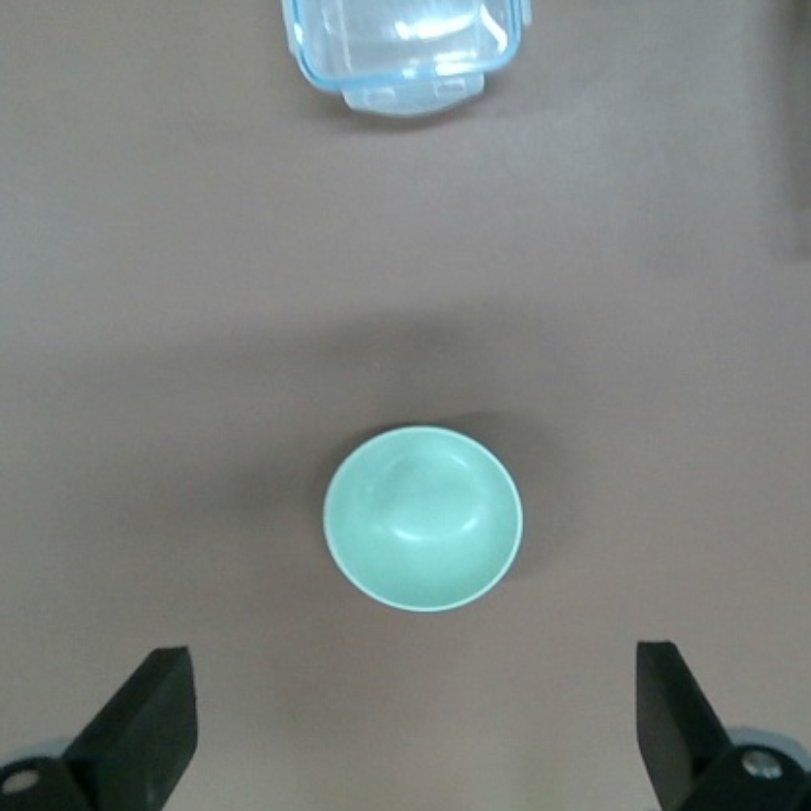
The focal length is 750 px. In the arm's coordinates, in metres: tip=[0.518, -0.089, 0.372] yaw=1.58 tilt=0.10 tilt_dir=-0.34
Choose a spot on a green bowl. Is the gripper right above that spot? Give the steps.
Green bowl: pixel (419, 508)
Spot straight below the gripper: (462, 358)
Gap right in the image ≈ -0.033 m
Gap up in the image ≈ -0.111 m
Image right, in the arm's axes = (cos(yaw), sin(yaw)) = (cos(1.58), sin(1.58)) = (-0.009, 1.000)
Image up, in the arm's axes = (-sin(yaw), cos(yaw)) = (-1.000, -0.009)
Move = gap right · image right + gap up · image up = -0.033 · (-0.009, 1.000) + (-0.111) · (-1.000, -0.009) = (0.111, -0.032) m
Target = tip + move = (0.518, -0.089) + (0.111, -0.032) = (0.629, -0.121) m
Distance to move = √(0.111² + (-0.032)²) = 0.116 m
Lined up (within 0.02 m)? 0.116 ≥ 0.02, so no
